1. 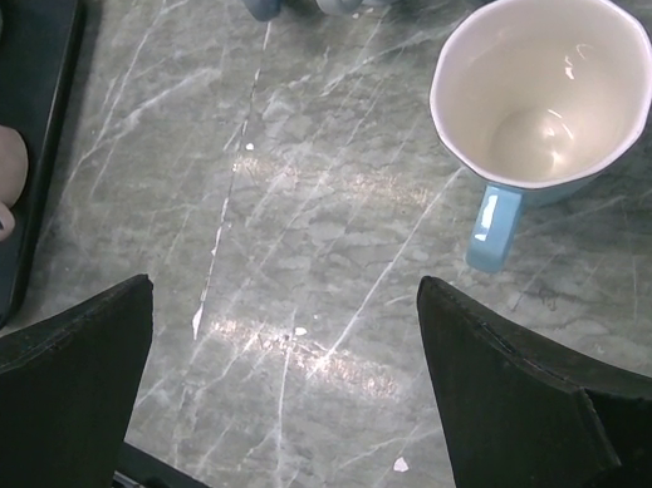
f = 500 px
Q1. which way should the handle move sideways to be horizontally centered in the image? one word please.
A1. left

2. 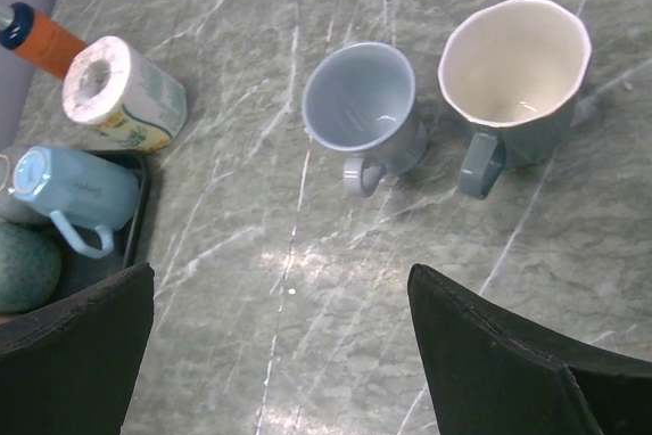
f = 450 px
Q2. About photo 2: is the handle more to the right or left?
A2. right

